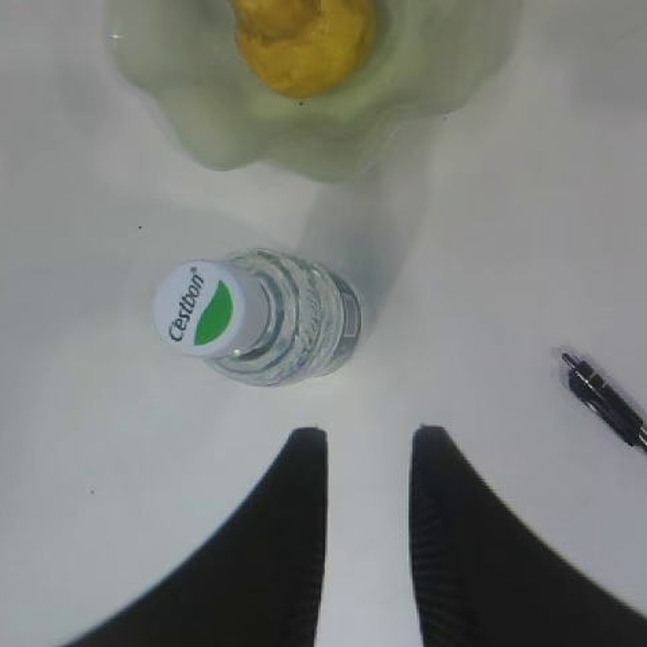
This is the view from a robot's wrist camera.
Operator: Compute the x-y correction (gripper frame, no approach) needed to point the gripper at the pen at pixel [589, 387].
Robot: right 11.9 centimeters / down 9.4 centimeters
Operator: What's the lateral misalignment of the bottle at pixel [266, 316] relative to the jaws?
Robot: left 3.3 centimeters
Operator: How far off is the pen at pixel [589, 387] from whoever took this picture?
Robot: 34.9 centimeters
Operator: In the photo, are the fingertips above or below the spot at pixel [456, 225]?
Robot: below
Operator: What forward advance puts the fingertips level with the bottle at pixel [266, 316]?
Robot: 10.7 centimeters
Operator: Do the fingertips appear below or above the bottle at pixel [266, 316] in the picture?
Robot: below
